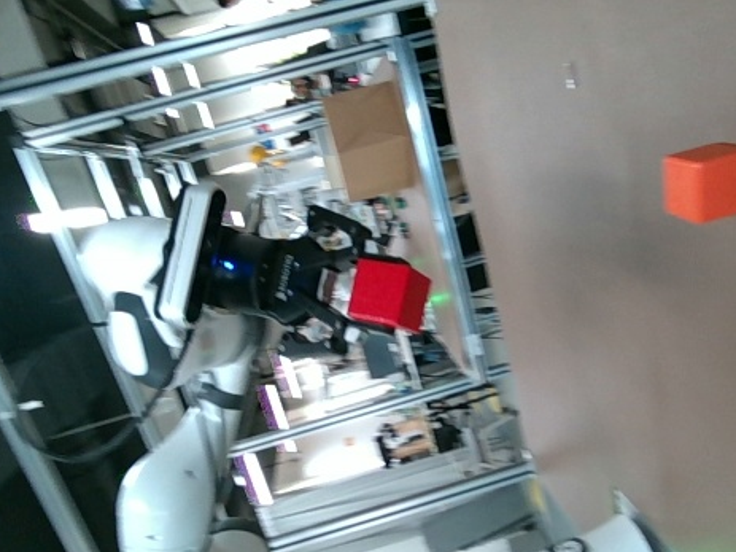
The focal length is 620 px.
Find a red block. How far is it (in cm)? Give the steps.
Pixel: (709, 178)
Opposite edges: (710, 145), (710, 220)
Size in the image = 220 - 145 = 75 px
Physical size: about 6.0 cm
Depth = focal length * physical size / size in the image = 620 * 6.0 / 75 = 49.6 cm
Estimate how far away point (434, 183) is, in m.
2.004
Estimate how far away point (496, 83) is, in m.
1.018
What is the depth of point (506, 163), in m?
1.094
